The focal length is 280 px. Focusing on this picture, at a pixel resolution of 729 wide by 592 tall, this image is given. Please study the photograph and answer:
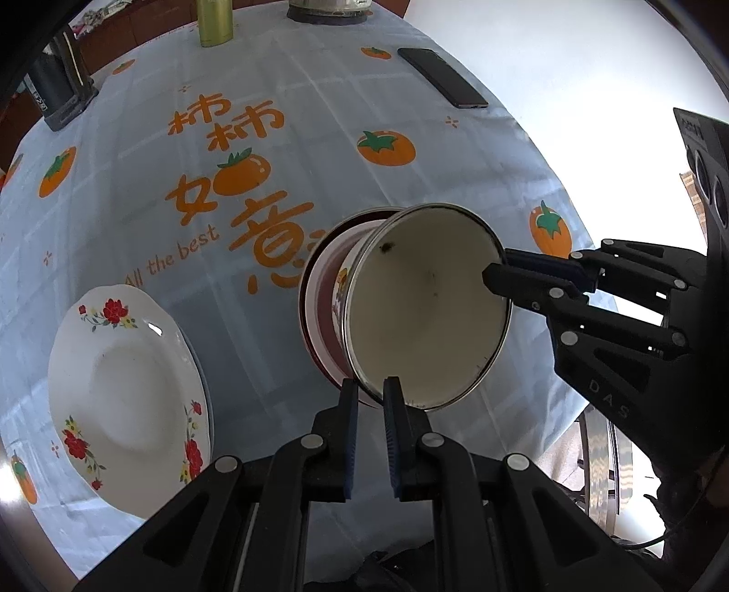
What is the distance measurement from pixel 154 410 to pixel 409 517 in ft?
0.757

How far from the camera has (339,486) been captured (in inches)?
2.59

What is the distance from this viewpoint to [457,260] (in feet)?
0.531

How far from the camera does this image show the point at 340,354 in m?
0.145

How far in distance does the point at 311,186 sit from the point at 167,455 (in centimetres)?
25.8

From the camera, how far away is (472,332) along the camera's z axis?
0.168m

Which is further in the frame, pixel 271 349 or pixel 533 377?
pixel 533 377

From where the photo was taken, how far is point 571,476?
110.2 cm

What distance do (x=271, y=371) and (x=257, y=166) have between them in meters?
0.184

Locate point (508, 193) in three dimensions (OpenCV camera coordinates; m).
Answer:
(0.167, -0.142, 0.280)

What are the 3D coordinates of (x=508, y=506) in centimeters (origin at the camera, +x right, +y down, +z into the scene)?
(3.7, 5.1, 5.4)

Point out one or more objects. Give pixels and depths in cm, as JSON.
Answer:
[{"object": "dark red bowl", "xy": [326, 328], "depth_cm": 14.5}, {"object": "cream enamel bowl", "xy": [428, 310], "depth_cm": 17.2}]

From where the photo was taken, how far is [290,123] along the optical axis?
23.5cm

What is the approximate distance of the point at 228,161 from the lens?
21.5 cm

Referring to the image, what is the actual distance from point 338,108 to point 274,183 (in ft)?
0.419

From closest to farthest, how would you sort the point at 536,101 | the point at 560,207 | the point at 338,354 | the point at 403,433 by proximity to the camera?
the point at 403,433, the point at 338,354, the point at 560,207, the point at 536,101

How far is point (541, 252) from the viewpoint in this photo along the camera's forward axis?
277 millimetres

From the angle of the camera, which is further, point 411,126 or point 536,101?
point 536,101
